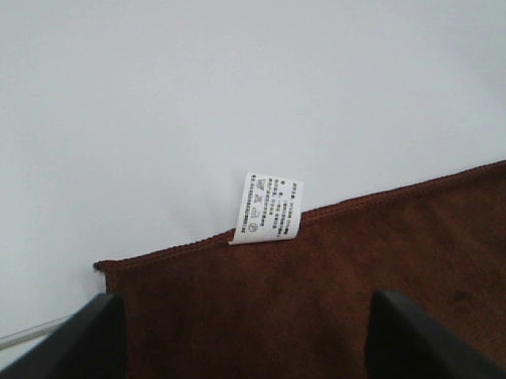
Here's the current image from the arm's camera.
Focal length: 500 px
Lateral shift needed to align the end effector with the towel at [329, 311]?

right by 3.4 centimeters

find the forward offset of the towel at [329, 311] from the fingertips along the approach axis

about 6.7 centimeters

